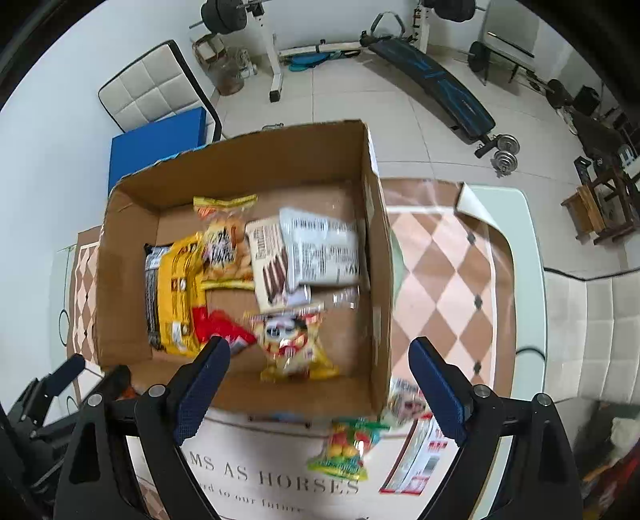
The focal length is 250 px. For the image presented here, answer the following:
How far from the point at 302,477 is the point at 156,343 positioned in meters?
0.27

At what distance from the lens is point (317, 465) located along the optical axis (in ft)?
0.76

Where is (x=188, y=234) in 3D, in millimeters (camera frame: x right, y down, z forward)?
(-188, -52, 317)

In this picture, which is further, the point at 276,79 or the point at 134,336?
the point at 276,79

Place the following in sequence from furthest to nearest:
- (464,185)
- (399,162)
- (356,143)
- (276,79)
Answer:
(276,79), (399,162), (464,185), (356,143)

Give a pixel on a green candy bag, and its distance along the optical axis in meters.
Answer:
(346,448), 0.227 meters

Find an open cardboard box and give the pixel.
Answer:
[376,256]

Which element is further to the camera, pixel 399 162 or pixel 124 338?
pixel 399 162

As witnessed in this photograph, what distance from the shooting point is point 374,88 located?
3.893 feet

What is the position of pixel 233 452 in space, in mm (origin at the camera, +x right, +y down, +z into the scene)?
(-120, 254, 261)

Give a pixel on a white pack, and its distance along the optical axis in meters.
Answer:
[322, 248], 0.242 meters

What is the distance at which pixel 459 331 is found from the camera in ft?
0.83

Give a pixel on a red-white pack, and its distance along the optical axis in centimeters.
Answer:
(415, 452), 23.0 centimeters

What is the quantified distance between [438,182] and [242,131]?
133.8 centimetres

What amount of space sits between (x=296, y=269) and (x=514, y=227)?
30.4 cm

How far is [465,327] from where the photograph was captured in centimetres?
25.3

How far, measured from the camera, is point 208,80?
1193 mm

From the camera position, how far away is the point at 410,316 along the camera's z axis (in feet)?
0.87

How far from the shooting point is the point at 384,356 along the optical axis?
173 mm

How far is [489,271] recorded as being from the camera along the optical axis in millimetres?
259

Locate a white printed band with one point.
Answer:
(280,480)

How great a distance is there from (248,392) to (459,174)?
1.25 m
